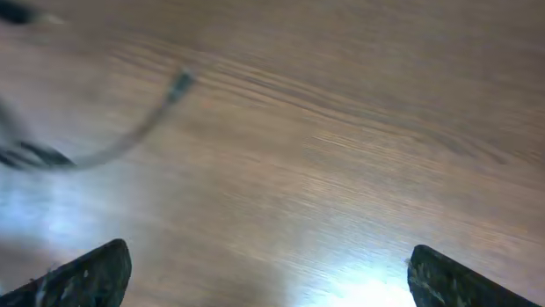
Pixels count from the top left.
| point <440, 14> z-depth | 33 cm. |
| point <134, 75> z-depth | 34 cm. |
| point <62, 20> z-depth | 35 cm. |
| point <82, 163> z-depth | 34 cm. |
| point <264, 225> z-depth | 33 cm. |
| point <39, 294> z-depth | 6 cm. |
